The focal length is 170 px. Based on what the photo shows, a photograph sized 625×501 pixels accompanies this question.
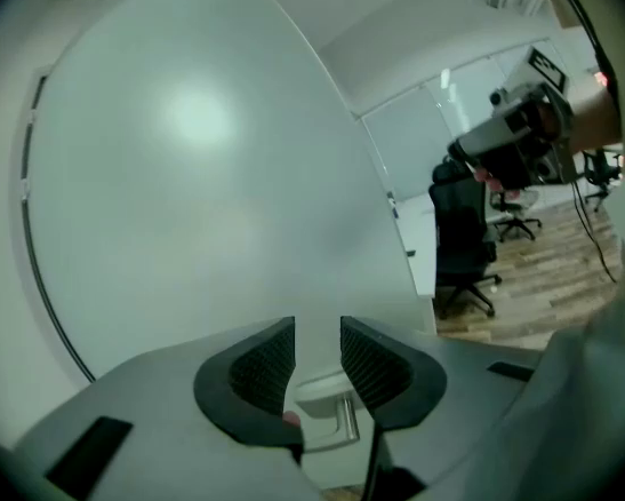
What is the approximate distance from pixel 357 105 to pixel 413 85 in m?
0.925

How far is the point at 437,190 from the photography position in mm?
1270

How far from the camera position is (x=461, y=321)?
1035mm

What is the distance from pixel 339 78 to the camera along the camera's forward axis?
2.046 metres

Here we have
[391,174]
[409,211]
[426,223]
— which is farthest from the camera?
[391,174]

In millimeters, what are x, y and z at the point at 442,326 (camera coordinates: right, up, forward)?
(1006, -616, 1106)

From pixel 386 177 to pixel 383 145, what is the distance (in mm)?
529

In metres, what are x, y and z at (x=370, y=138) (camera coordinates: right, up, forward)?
(0.935, 1.785, 2.355)

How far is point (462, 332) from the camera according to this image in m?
0.965

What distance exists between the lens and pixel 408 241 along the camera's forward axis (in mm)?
1114

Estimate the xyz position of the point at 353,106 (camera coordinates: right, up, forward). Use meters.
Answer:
(0.656, 2.312, 2.205)

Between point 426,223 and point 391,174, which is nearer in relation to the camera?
point 426,223

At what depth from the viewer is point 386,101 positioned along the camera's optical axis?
1.939 m

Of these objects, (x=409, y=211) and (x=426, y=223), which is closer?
(x=426, y=223)

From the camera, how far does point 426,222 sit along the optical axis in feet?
4.154

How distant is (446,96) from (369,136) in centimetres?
131.3

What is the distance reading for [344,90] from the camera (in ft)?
6.987

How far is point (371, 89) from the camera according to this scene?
1.929 m

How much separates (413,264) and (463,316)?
81.6 cm

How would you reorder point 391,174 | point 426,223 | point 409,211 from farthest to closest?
point 391,174 > point 409,211 > point 426,223

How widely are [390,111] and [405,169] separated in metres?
0.956

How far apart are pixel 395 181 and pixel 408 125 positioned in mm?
895

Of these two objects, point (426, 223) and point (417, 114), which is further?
point (417, 114)
